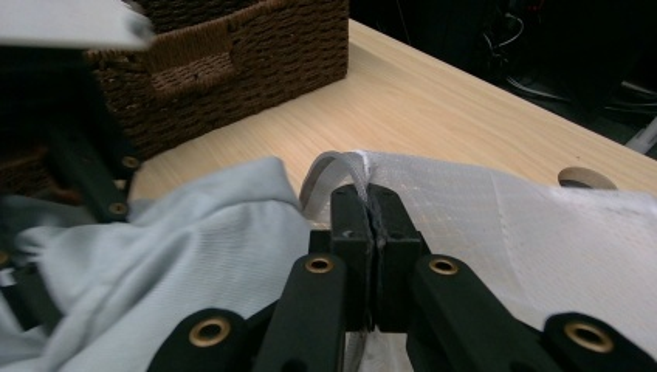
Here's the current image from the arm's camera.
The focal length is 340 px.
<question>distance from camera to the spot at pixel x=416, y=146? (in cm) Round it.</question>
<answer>about 35 centimeters</answer>
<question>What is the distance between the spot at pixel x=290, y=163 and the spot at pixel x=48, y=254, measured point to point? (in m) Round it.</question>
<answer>about 0.23 meters</answer>
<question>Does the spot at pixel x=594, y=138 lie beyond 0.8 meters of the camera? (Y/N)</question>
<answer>N</answer>
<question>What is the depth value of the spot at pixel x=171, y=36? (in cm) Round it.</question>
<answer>about 29 centimeters</answer>
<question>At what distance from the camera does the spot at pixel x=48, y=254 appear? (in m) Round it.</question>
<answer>about 0.12 meters</answer>
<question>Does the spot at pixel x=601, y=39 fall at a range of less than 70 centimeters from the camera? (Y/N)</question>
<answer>N</answer>
